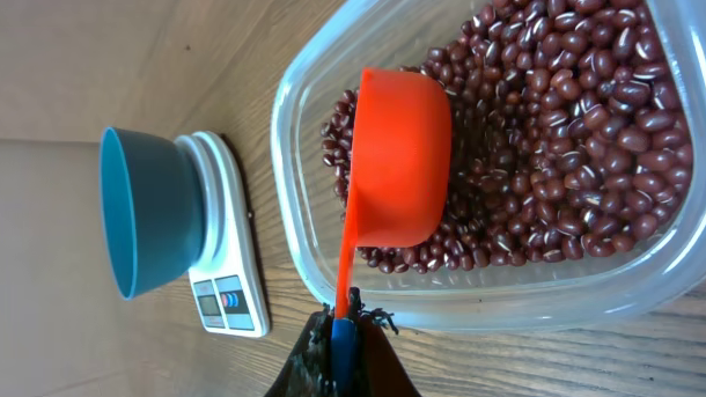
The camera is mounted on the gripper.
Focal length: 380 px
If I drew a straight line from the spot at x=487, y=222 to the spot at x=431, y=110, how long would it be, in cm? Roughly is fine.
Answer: Roughly 6cm in a straight line.
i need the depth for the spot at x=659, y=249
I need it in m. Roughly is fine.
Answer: Around 0.08m.
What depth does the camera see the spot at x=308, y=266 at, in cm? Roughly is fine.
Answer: It's 17cm away.
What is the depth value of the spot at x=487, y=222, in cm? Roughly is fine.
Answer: I'd estimate 15cm.
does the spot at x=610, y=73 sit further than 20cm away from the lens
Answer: no
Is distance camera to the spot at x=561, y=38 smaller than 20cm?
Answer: yes
